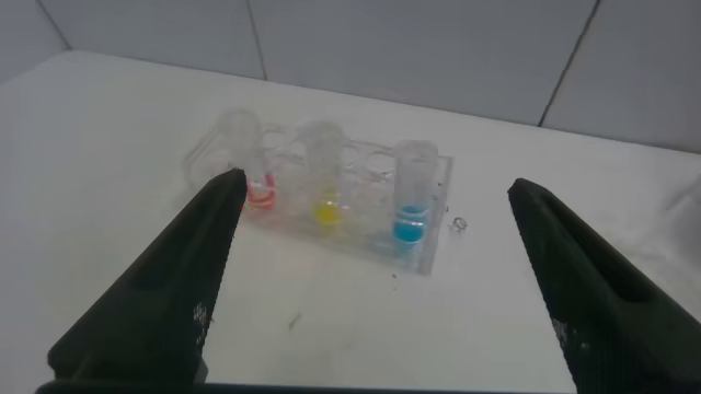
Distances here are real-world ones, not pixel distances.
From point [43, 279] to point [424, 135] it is 439 millimetres.
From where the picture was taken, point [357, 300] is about 311 millimetres away.
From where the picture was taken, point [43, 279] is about 340 millimetres away.
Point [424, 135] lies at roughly 455 millimetres from the camera.
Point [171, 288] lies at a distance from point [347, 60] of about 456 millimetres.
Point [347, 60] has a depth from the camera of 478 millimetres.
